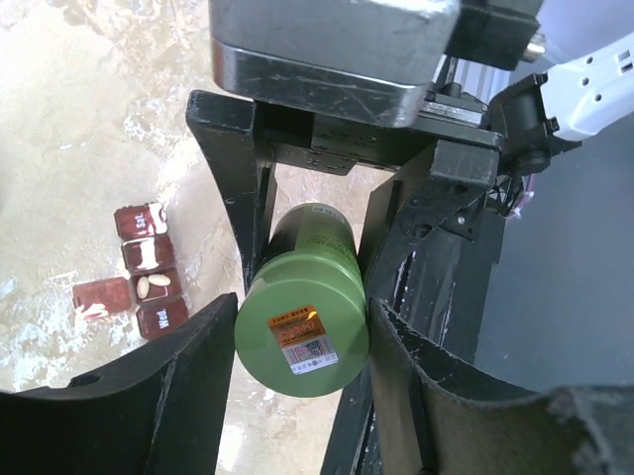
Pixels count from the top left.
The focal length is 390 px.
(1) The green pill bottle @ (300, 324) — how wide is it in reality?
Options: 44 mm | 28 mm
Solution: 44 mm
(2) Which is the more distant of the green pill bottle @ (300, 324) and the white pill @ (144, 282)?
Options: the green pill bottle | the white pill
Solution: the white pill
